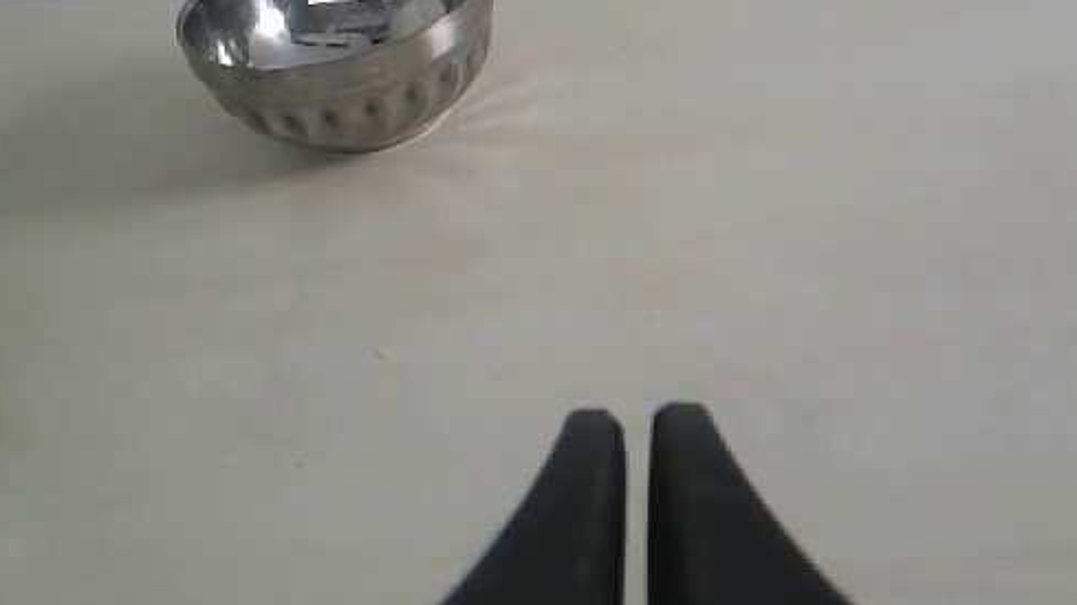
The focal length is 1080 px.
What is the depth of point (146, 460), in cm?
35.9
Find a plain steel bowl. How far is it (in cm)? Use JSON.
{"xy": [318, 80], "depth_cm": 42.4}
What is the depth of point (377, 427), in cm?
35.9
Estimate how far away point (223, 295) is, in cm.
42.5
